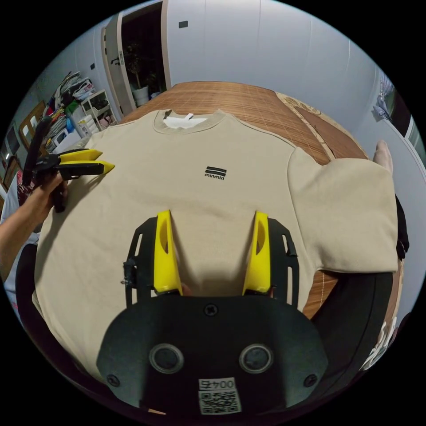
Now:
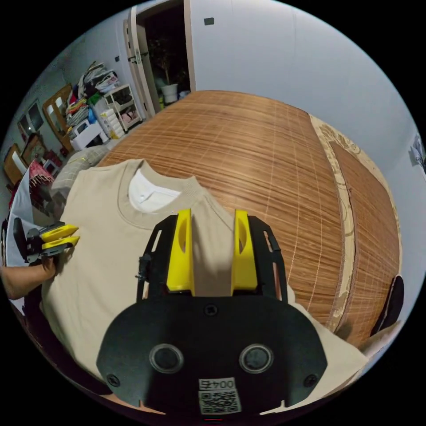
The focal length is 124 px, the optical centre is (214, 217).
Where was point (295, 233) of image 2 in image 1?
[287, 134]
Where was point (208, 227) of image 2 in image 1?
[238, 127]
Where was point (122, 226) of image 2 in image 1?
[168, 137]
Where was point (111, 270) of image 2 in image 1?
[163, 160]
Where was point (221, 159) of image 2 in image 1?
[226, 109]
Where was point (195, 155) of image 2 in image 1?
[208, 108]
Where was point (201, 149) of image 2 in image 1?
[210, 106]
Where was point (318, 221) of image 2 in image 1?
[298, 132]
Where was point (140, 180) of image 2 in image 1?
[172, 118]
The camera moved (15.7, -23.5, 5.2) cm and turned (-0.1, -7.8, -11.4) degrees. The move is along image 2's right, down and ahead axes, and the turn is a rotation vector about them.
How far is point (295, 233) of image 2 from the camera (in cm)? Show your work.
Match in image 1: (287, 134)
Lens distortion: too large to triangulate
Depth by eye ≈ 20.9 cm
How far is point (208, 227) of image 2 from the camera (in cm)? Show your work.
Match in image 1: (238, 127)
Lens distortion: too large to triangulate
Depth by eye ≈ 21.3 cm
